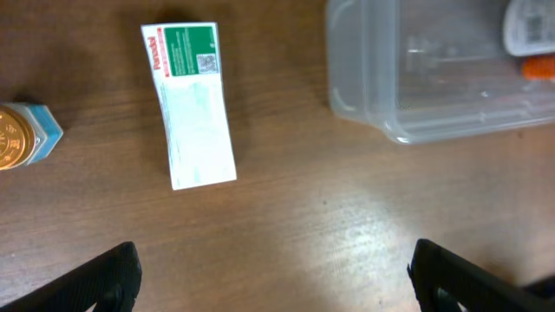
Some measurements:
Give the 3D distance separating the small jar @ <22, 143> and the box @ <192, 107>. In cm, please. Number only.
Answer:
10.2
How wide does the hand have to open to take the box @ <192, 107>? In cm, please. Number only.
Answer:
4.5
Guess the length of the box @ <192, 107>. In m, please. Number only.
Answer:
0.120
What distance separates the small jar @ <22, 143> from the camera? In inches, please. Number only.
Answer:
6.5
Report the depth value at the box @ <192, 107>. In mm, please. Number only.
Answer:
207
